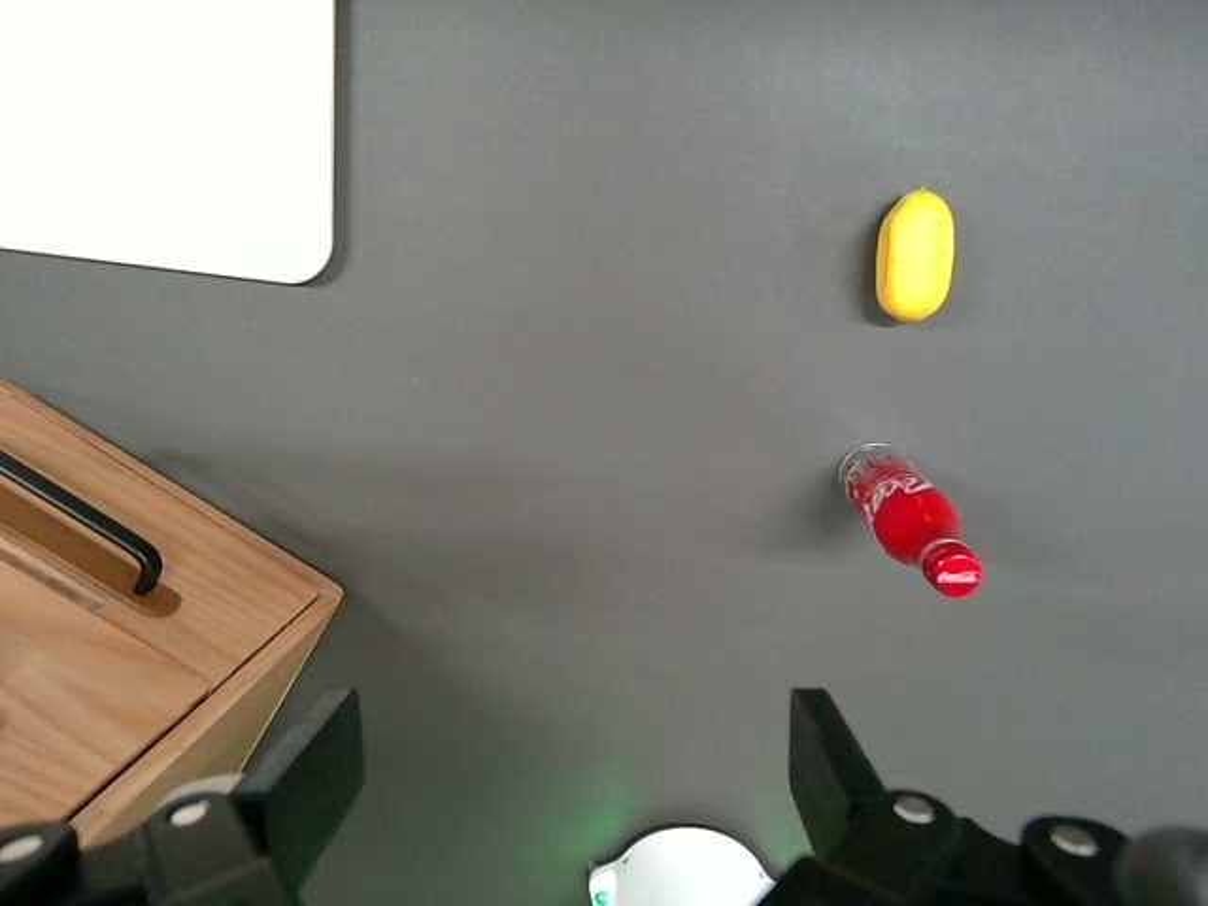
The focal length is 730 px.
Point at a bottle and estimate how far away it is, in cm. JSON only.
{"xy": [908, 510], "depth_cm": 44.4}
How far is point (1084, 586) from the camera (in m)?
0.586
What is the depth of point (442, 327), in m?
0.560
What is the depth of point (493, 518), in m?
0.600
